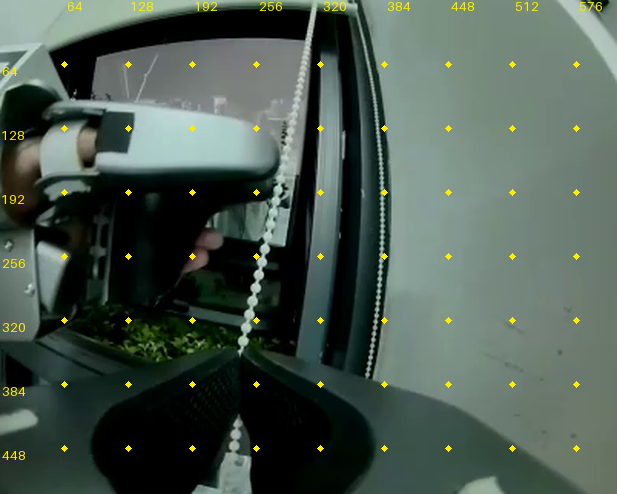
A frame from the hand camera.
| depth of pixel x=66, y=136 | 2 inches. |
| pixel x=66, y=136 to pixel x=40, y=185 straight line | 1 inch. |
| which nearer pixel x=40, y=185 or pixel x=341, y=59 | Pixel x=40, y=185. |
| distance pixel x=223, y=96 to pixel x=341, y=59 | 11 inches. |
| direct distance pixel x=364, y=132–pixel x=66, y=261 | 12 inches. |
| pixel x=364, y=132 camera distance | 11 inches. |
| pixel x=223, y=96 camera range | 18 inches. |
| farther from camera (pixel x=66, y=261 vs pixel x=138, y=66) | Pixel x=138, y=66. |
